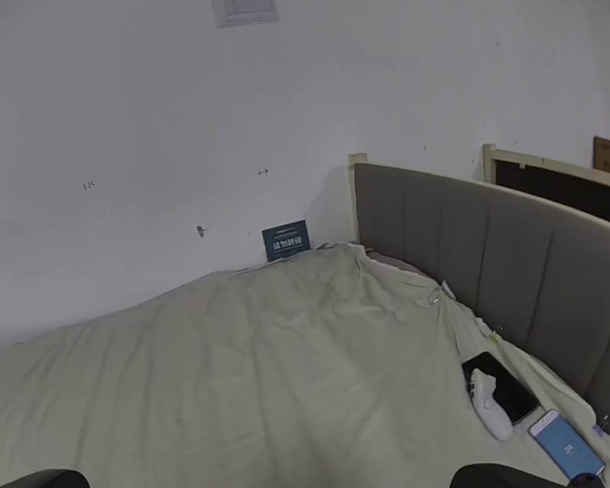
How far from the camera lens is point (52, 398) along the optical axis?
0.579 meters

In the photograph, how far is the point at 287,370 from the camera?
0.624 m

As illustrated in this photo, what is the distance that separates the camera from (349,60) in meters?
1.164

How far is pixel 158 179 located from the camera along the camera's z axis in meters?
1.043

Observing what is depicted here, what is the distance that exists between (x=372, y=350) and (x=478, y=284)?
0.944 feet

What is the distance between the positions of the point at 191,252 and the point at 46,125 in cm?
72.4

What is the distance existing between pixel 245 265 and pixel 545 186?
1412mm

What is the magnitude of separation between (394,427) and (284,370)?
0.846 ft

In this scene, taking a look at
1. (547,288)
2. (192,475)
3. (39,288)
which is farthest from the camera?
(39,288)

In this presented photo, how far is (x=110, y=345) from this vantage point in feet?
2.601

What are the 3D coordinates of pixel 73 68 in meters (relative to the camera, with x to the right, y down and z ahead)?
(-0.750, -0.654, 0.825)

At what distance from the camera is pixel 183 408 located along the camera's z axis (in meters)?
0.543

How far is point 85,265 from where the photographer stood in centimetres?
100.6

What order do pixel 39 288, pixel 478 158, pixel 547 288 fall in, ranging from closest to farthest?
pixel 547 288 → pixel 39 288 → pixel 478 158

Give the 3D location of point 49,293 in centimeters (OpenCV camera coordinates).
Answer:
(-97.4, 14.3, 96.5)

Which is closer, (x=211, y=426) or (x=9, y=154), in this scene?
(x=211, y=426)

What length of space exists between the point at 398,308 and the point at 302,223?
0.616 metres

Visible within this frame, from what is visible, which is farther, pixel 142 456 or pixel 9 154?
pixel 9 154

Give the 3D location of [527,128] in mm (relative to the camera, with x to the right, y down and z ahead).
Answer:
(1317, -750, 1594)

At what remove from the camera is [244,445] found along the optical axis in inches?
18.03

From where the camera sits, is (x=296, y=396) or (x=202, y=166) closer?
(x=296, y=396)

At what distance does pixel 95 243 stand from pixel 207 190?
1.482ft

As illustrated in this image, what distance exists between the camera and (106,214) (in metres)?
1.000
